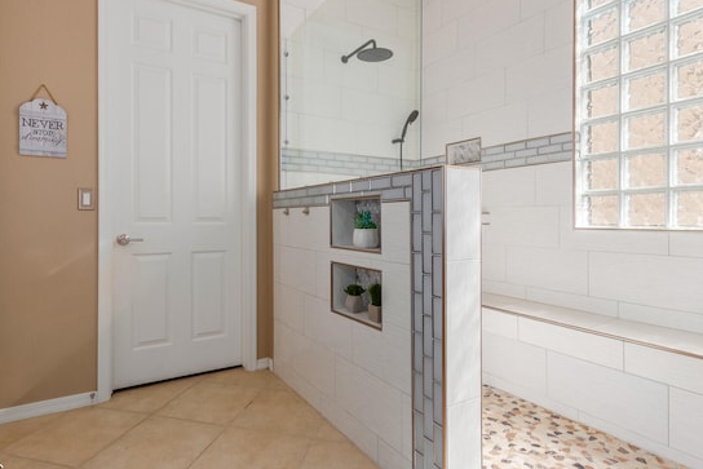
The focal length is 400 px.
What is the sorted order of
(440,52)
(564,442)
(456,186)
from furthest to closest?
(440,52) > (564,442) > (456,186)

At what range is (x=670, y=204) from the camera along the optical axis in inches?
77.8

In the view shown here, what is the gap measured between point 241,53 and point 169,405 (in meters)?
2.13

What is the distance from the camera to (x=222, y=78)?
2.46 metres

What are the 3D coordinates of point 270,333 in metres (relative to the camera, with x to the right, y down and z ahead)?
(-0.53, 0.64, 2.62)

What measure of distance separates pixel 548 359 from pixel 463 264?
106 centimetres

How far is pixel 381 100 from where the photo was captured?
194 cm

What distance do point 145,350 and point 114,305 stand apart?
0.32m

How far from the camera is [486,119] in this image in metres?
2.73

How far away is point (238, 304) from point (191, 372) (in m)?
0.48

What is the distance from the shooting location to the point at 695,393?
1577mm

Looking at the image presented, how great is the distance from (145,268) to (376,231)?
4.63 ft

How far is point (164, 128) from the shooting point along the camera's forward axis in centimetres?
228

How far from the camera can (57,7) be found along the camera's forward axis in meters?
1.90

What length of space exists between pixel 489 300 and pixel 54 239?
7.99 ft

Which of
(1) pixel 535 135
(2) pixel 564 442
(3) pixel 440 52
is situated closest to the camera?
(2) pixel 564 442

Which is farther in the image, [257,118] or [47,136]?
[257,118]

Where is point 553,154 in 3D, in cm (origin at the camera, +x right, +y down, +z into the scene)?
(115, -46, 236)

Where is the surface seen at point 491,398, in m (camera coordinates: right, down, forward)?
(0.74, 0.87, 2.23)

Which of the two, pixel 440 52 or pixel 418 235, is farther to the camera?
pixel 440 52

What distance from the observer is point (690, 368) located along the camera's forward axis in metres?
1.59

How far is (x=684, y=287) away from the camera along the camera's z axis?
188 cm

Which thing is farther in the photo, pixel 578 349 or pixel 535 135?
pixel 535 135
